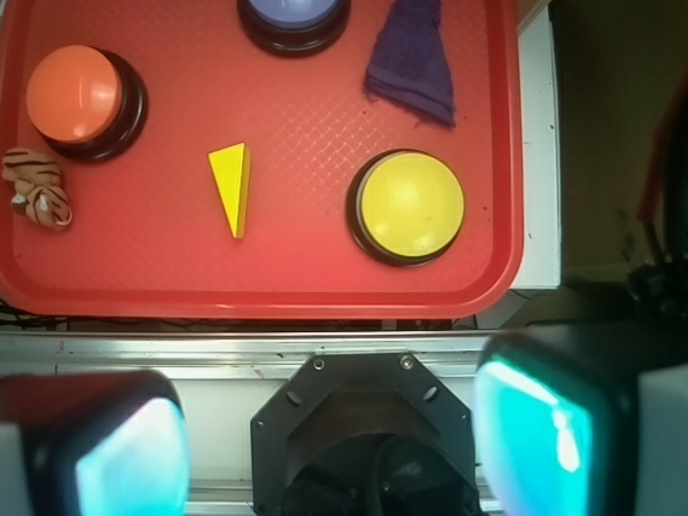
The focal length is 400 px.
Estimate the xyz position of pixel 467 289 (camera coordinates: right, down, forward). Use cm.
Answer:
(8.9, 2.3, 29.0)

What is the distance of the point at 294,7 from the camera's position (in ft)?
0.855

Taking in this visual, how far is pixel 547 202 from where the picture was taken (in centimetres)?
29.6

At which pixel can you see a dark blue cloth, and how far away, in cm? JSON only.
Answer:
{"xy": [415, 48], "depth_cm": 28.9}

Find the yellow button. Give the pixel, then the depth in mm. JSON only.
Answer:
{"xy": [410, 204], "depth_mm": 263}

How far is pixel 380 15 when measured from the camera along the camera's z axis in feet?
0.969

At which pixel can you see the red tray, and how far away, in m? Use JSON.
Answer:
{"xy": [146, 284], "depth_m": 0.284}

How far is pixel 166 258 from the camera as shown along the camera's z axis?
0.286m

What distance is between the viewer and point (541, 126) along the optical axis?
0.298 m

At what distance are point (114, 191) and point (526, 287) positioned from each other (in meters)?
0.312

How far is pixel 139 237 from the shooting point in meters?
0.285

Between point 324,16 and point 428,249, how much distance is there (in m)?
0.175

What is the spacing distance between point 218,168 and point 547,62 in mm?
261

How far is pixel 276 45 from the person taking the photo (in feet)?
0.926

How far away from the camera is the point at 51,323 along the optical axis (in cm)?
27.7

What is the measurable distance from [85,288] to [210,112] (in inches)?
6.29

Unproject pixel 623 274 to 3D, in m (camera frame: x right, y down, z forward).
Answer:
(0.209, 0.013, 0.292)

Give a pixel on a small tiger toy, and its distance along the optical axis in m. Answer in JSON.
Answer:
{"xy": [36, 187], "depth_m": 0.254}

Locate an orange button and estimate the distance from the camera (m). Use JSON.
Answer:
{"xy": [76, 98], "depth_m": 0.255}
